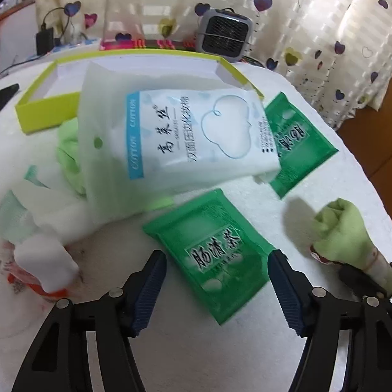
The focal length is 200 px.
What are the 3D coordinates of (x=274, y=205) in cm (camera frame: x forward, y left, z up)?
(16.9, -7.1, -0.9)

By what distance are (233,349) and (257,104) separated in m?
0.175

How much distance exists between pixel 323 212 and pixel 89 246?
179mm

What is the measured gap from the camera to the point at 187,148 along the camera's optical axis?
0.395 ft

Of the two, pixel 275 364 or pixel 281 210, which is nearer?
pixel 275 364

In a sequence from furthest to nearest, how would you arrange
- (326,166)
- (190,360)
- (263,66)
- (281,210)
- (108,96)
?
(263,66)
(326,166)
(281,210)
(108,96)
(190,360)

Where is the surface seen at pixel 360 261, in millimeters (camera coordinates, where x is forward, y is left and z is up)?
(107, -128, -51)

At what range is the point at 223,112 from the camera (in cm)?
12.7

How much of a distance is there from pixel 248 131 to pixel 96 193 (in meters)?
0.109

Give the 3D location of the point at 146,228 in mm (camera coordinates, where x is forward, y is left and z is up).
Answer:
(125, 33, -21)

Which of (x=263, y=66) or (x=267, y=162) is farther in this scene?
(x=263, y=66)

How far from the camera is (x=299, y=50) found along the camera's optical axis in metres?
0.479

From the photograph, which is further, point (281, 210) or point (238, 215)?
point (281, 210)

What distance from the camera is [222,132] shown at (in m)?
0.127

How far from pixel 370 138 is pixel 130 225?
1.071m

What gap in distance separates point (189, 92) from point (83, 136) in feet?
0.244

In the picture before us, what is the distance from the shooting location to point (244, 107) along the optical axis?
127mm

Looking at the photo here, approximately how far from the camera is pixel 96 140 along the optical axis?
0.106 meters

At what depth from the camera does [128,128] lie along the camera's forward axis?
113 mm

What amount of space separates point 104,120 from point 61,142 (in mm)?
63

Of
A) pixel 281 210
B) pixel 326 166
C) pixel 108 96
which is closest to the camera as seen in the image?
pixel 108 96

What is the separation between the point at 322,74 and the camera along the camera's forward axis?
1.994 feet

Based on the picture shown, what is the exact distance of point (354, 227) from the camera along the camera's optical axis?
110 mm
